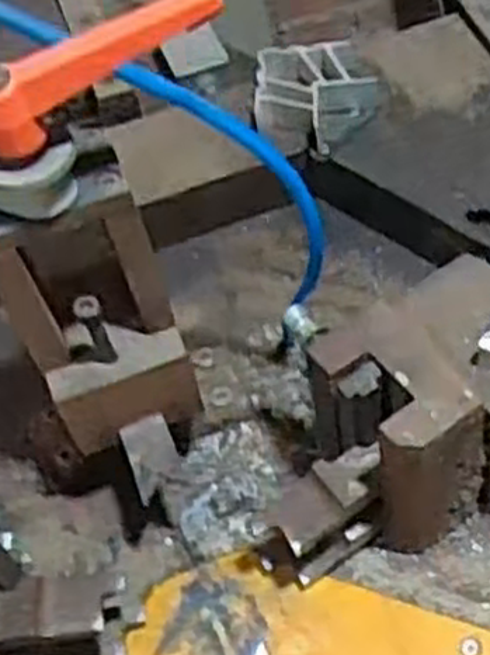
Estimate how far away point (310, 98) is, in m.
0.675
